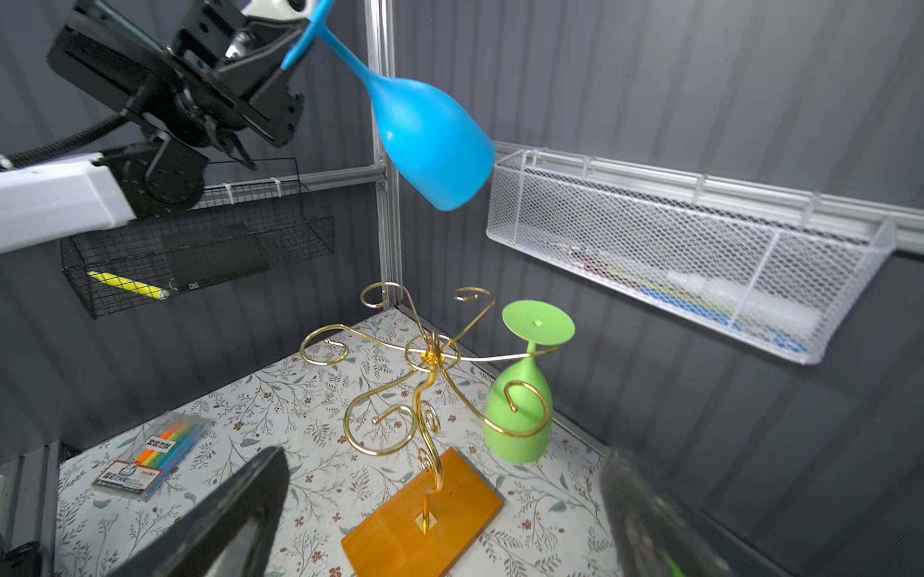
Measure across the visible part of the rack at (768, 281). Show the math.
Actual size ~ 16.5 cm
Opposite edges: (670, 311), (702, 176)
Size in pixels = sqrt((702 - 670)**2 + (311 - 176)**2) = 139 px
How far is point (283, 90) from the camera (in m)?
0.27
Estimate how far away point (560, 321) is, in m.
0.35
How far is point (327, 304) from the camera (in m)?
0.89
